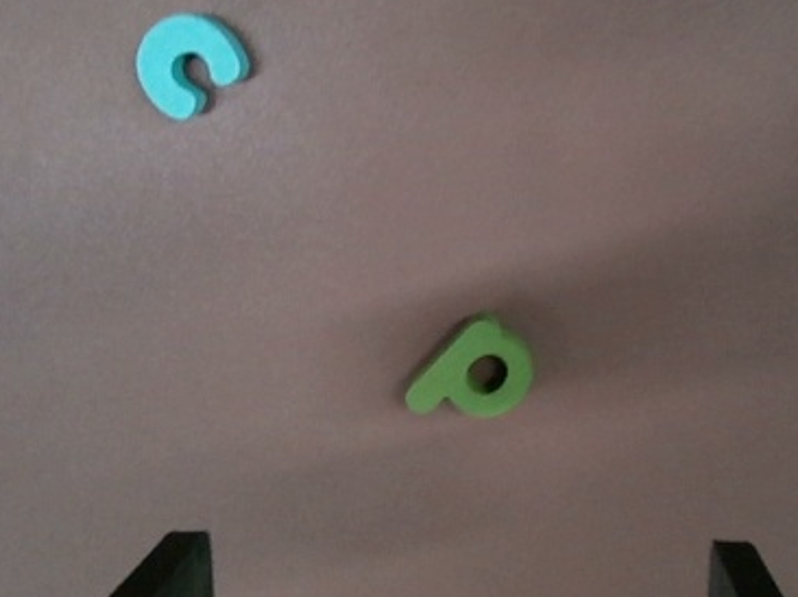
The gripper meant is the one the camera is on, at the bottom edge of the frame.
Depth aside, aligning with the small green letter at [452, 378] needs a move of 0.6 cm to the left and 2.6 cm up.
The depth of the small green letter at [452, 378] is 22.6 cm.
